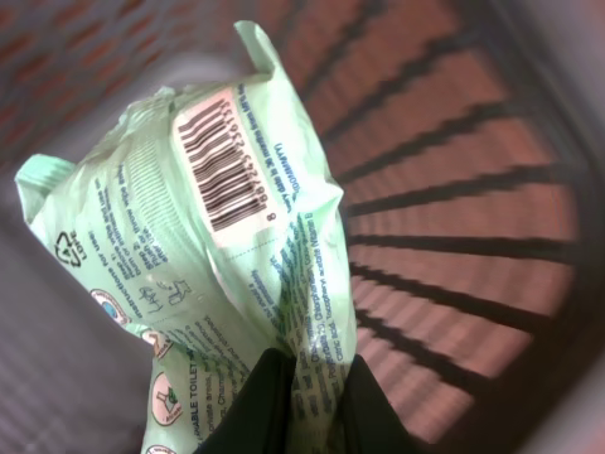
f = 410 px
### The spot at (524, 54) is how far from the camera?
It's about 0.147 metres away.

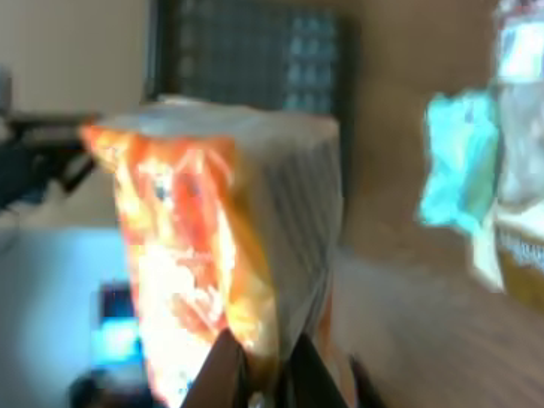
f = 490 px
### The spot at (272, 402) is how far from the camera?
It's about 0.083 metres away.

